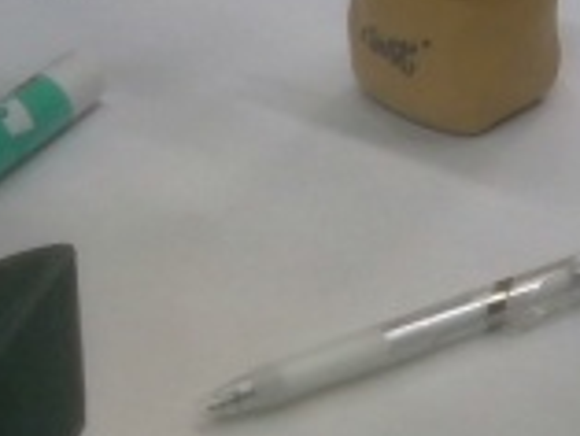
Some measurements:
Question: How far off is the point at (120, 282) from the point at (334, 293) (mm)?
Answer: 73 mm

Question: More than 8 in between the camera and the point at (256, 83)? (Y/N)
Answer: Y

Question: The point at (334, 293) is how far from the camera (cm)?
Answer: 25.2 cm

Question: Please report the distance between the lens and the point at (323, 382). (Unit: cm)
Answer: 21.8 cm

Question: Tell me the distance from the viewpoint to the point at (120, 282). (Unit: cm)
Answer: 26.9 cm

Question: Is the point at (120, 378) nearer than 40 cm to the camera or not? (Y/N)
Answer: Y

